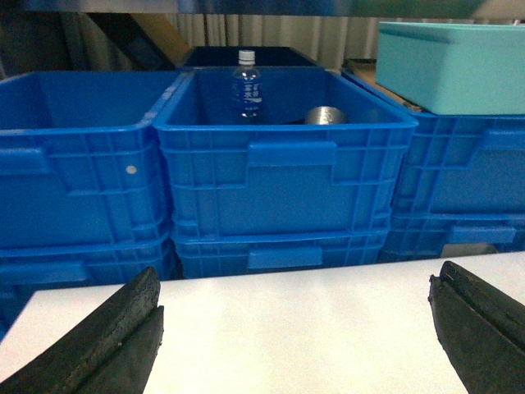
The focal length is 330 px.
How far forward of the tool tip is the crate @ 274,178, along the tool axis? Tell me briefly. Answer: 29.9 cm in the pointing direction.
What lateral correction lines the TCP up with the crate @ 274,178? Tell me briefly. Answer: Estimate: 0.1 cm left.
